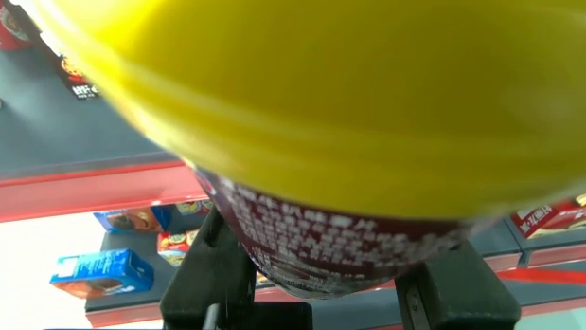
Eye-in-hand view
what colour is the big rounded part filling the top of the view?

It's bright yellow.

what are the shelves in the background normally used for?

They're normally used for storing or displaying items.

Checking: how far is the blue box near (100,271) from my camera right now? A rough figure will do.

490 mm.

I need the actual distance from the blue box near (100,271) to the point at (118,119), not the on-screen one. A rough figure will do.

329 mm.

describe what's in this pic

A black gripper is at a container with a yellow top and a dark brown, text-covered side, with red-edged grey shelves holding small packaged goods behind it.

